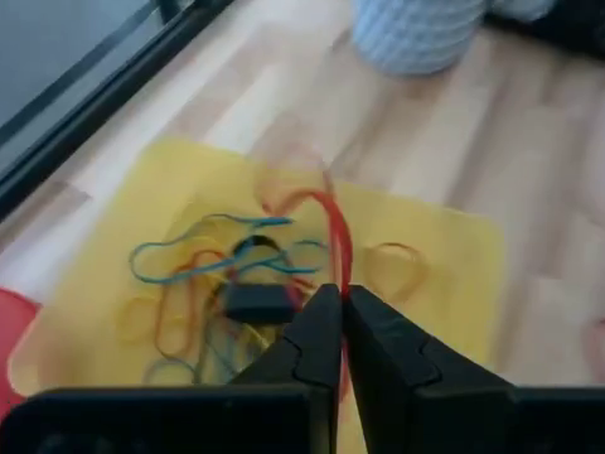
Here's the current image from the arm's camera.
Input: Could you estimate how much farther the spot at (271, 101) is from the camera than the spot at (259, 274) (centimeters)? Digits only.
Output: 9.6
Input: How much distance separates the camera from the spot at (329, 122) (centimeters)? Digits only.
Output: 39.5
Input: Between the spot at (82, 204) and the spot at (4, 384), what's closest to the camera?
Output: spot at (4, 384)
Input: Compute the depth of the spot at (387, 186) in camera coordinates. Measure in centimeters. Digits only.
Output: 35.9
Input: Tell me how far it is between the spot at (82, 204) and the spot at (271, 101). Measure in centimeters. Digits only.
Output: 19.9
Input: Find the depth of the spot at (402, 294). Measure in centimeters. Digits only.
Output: 30.9
